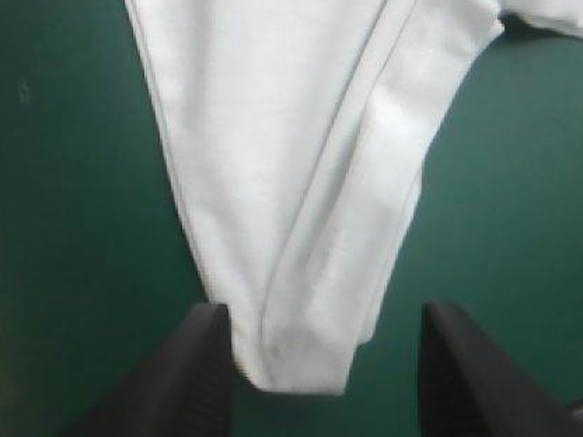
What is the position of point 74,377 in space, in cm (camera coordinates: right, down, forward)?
(-6.8, 5.0, 23.0)

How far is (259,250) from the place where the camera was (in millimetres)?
230

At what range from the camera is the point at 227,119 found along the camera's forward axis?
0.230m

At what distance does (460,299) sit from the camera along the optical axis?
0.805ft

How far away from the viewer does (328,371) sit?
0.218m

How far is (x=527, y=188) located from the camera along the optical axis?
0.810 feet

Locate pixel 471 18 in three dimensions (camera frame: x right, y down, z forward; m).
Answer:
(0.064, -0.071, 0.240)

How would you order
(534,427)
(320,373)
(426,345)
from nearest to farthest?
1. (534,427)
2. (426,345)
3. (320,373)

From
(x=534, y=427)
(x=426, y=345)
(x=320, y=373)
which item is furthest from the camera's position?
(x=320, y=373)

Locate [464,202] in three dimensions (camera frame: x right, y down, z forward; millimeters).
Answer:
(62, -6, 244)

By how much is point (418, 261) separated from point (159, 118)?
0.332ft

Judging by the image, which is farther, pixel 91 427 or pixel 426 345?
pixel 426 345

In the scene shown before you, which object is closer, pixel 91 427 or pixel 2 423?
pixel 91 427

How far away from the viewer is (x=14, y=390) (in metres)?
0.227

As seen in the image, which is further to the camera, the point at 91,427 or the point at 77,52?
the point at 77,52

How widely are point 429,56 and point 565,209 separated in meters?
0.075

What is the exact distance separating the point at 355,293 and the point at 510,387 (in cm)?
13.5

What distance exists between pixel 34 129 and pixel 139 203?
4.0cm

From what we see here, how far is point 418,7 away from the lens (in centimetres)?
23.8

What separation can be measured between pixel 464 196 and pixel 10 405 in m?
0.163

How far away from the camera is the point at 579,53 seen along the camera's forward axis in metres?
0.247

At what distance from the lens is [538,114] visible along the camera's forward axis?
246 millimetres

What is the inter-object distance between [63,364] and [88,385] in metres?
0.010
